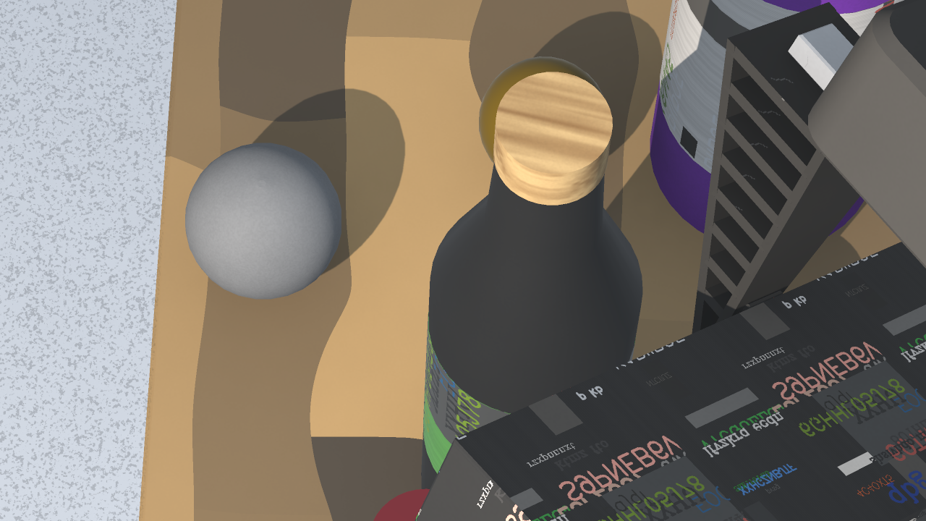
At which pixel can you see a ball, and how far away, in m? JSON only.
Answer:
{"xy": [263, 221], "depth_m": 1.039}

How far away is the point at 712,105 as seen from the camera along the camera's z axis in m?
1.027

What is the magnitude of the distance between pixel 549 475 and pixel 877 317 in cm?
11.0

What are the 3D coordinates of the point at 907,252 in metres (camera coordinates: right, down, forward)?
(0.104, -0.002, 0.774)

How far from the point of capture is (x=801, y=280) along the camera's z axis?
1089mm

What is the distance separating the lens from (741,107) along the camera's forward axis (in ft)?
2.335

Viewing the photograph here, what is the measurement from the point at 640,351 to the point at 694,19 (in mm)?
126

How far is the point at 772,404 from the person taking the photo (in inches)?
28.30

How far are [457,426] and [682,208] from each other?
163mm

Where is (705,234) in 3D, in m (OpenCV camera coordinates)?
(0.054, -0.006, 0.737)

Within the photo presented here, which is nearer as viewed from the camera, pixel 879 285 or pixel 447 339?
pixel 879 285

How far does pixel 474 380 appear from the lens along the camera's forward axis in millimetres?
929

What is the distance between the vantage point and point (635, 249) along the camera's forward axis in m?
1.092

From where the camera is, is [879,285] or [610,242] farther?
[610,242]

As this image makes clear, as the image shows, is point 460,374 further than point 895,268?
Yes

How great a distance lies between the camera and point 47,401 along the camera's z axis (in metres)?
1.823

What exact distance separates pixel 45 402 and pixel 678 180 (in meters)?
0.806

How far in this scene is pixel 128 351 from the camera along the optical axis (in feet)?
6.031
